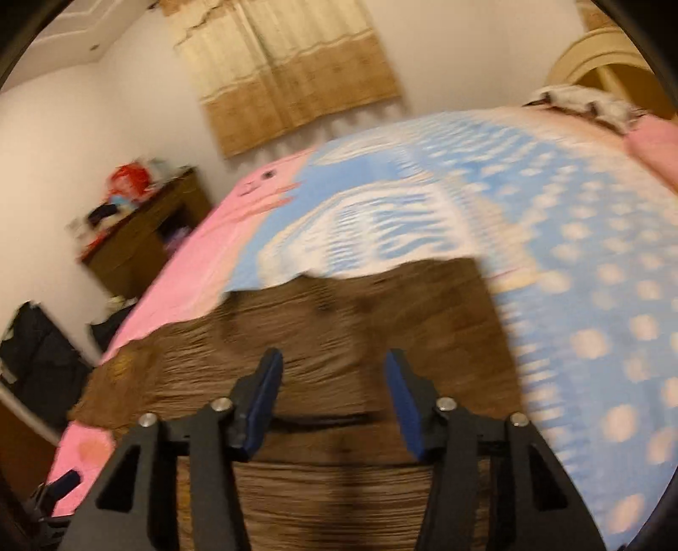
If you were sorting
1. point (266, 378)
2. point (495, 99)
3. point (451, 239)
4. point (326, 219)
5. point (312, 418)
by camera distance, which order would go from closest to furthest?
1. point (266, 378)
2. point (312, 418)
3. point (451, 239)
4. point (326, 219)
5. point (495, 99)

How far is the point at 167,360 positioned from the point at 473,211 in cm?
41.1

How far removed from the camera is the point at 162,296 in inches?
16.48

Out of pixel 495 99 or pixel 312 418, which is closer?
pixel 312 418

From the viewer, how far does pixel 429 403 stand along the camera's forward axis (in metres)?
0.07

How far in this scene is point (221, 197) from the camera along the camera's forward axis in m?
2.04

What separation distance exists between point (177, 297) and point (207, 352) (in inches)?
7.82

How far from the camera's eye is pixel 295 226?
16.33 inches

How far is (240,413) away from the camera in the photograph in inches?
2.81

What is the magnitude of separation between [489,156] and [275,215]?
0.45 m

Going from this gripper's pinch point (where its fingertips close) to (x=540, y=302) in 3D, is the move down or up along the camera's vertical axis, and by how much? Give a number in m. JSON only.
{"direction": "up", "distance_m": 0.026}

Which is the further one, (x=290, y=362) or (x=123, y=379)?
(x=123, y=379)

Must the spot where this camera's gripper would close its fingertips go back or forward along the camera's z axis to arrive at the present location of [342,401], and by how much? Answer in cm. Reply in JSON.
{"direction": "forward", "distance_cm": 3.1}

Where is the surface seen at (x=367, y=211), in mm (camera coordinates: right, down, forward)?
(53, -114, 364)

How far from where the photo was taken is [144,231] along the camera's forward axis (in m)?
1.28

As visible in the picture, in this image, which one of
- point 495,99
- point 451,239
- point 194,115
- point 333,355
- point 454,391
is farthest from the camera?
point 194,115

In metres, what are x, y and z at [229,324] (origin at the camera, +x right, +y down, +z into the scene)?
(-0.113, 0.039, 0.271)

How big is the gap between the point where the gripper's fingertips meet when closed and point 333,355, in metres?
0.06

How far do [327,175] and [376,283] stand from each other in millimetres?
456

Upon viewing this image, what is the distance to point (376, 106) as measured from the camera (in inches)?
59.25

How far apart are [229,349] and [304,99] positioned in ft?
6.00

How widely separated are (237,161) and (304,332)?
2068 millimetres

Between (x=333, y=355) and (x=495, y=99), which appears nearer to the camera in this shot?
(x=333, y=355)

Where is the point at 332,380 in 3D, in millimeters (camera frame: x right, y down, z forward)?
(1, 64, 174)

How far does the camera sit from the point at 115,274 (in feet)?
4.03

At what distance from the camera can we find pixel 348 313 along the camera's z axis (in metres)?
0.21

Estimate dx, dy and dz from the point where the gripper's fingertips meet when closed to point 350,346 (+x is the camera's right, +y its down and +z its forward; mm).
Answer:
(13, 6, 61)
